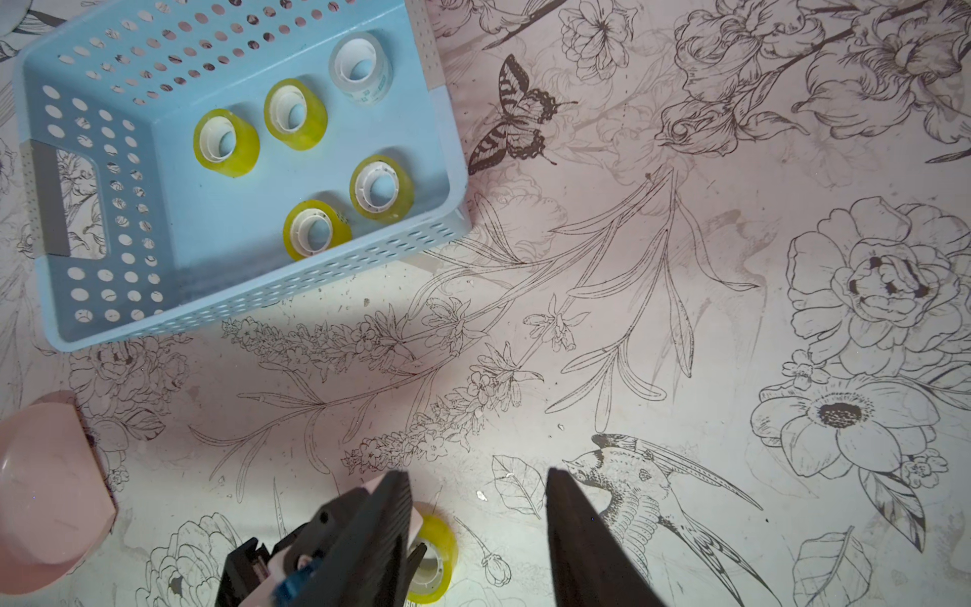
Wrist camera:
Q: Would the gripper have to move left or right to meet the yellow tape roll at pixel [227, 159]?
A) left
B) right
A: A)
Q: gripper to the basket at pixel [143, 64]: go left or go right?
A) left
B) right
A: A)
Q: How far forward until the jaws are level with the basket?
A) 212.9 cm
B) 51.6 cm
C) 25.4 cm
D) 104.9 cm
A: C)
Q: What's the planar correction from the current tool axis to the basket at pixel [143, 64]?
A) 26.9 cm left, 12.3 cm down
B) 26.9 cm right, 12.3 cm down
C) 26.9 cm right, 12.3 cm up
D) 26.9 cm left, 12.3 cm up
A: D)
